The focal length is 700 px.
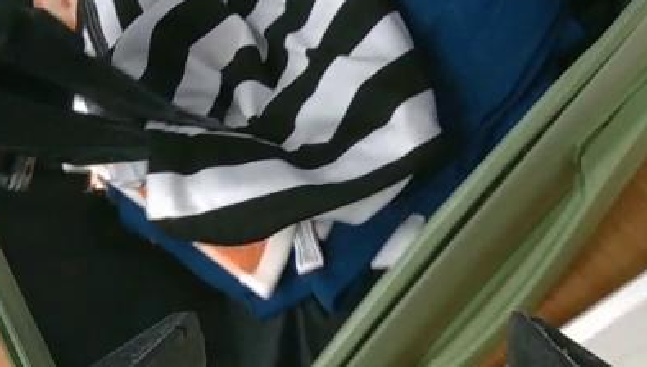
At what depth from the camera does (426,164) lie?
1.017 ft

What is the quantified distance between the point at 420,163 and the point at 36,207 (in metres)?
0.30

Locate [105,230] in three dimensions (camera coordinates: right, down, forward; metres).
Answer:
(-0.147, 0.033, 0.482)

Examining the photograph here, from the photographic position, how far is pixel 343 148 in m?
0.31

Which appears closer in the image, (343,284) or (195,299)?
(343,284)

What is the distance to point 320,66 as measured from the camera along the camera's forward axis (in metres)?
0.33

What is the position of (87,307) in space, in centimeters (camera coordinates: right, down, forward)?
(-14.1, 7.5, 42.5)

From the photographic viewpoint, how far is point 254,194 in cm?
30.0

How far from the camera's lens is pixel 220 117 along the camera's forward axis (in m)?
0.36

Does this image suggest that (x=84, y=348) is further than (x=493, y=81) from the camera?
Yes

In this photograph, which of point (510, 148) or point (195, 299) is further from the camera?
point (195, 299)

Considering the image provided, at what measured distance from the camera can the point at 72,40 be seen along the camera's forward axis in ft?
0.91

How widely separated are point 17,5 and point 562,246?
0.717 ft

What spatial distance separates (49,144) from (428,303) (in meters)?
0.16

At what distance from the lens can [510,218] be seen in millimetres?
264

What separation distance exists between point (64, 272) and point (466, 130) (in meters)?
0.27

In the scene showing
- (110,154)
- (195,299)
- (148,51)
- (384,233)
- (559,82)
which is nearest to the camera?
(559,82)

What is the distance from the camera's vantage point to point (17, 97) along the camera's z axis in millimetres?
268

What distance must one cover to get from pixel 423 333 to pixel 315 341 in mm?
104

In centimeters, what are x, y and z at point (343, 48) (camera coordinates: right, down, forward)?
(1.0, -6.1, 32.6)

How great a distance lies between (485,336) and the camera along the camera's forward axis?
270 mm

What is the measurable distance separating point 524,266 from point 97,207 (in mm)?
331

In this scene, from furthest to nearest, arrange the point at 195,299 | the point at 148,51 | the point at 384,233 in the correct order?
the point at 195,299, the point at 148,51, the point at 384,233
